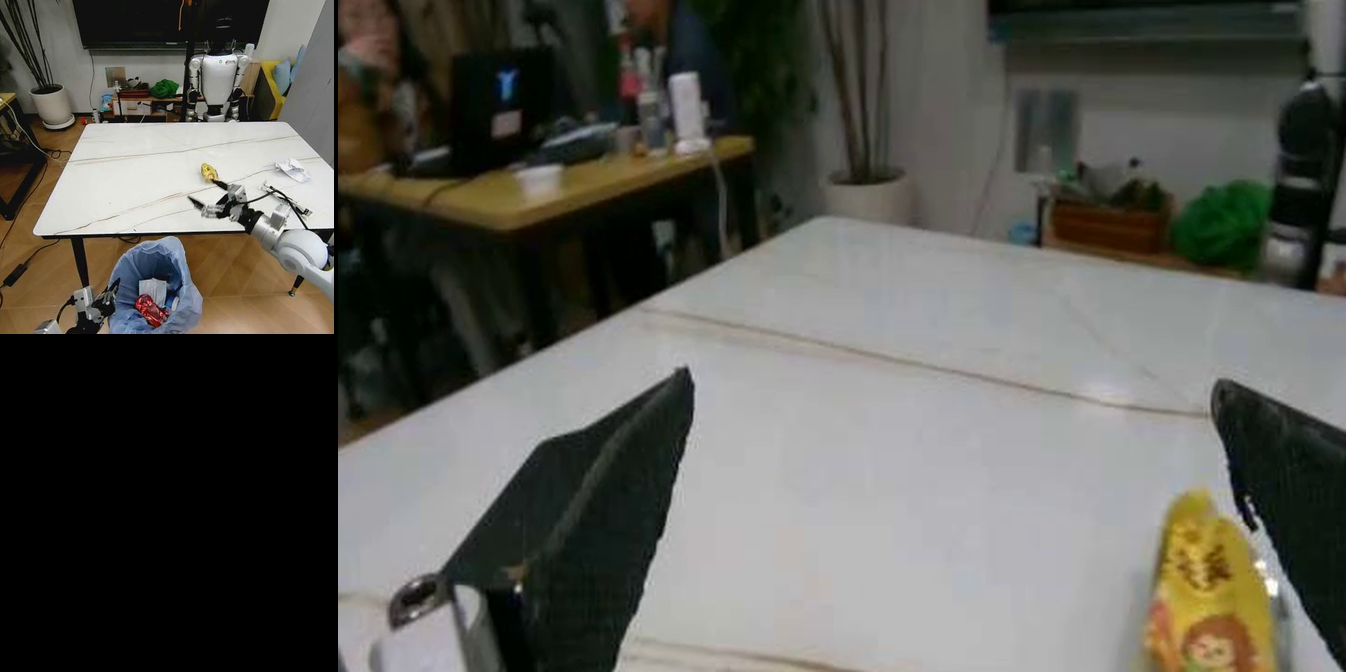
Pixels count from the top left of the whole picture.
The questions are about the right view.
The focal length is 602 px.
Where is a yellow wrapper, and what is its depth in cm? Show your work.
Pixel: (1217, 626)
Endpoints: (1142, 637), (1273, 612)
Size in pixels = √((1273 − 1142)² + (637 − 612)²) = 133 px
Actual size ≈ 6.3 cm
Distance from the camera = focal length × actual size / size in pixels = 602 × 6.3 / 133 = 28.5 cm
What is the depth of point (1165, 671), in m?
0.30
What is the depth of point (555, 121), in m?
1.83
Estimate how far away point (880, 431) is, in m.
0.51
